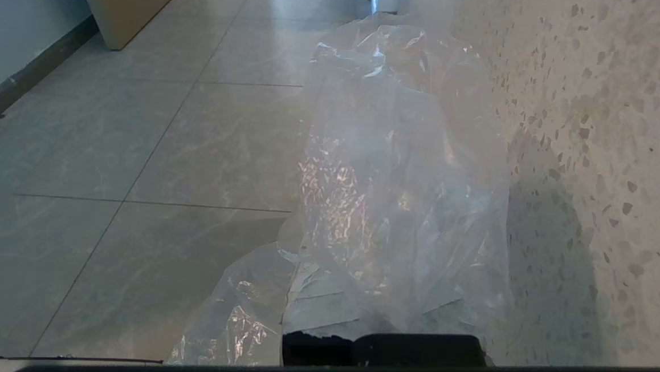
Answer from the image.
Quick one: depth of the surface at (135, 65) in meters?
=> The depth of the surface at (135, 65) is 1.49 m.
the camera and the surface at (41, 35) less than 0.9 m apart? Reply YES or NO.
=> NO
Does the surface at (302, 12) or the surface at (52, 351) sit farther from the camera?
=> Comparing how far the surface at (302, 12) and the surface at (52, 351) are from the camera, the farther is the surface at (302, 12).
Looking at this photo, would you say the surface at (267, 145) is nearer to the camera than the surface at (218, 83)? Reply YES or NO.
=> YES
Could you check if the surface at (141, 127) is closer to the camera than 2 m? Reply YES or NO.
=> YES
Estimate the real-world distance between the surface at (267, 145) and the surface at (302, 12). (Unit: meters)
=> Between the surface at (267, 145) and the surface at (302, 12), the distance is 1.06 m.
